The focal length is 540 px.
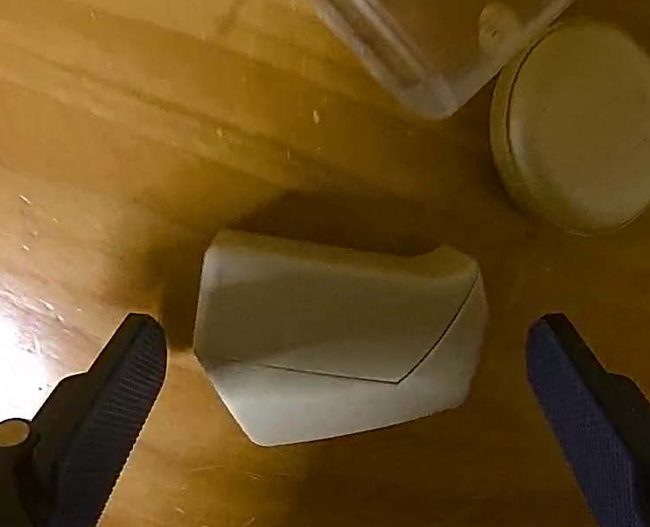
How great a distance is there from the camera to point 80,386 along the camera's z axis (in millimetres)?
88

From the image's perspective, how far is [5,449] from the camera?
2.74 inches

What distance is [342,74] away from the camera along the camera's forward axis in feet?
0.394

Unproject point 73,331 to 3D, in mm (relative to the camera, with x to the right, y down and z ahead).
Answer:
(-63, 19, 125)

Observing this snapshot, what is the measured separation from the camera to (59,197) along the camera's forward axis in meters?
0.118

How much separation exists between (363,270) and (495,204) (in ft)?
0.153

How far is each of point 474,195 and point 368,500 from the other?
0.090m

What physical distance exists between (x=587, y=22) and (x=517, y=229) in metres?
0.056

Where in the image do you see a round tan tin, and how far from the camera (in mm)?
(585, 127), 112 mm

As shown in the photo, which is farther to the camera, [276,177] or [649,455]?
[276,177]

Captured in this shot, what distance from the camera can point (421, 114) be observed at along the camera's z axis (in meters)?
0.117

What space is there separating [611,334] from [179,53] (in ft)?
0.464

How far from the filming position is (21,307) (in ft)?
0.402

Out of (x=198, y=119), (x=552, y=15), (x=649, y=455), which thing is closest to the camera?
(x=649, y=455)

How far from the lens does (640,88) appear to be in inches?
4.43

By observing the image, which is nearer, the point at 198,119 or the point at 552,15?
the point at 552,15

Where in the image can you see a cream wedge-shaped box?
[339, 344]

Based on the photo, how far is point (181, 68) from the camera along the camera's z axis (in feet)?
0.379

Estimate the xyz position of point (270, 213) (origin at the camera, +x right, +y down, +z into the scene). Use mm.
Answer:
(-13, -11, 125)
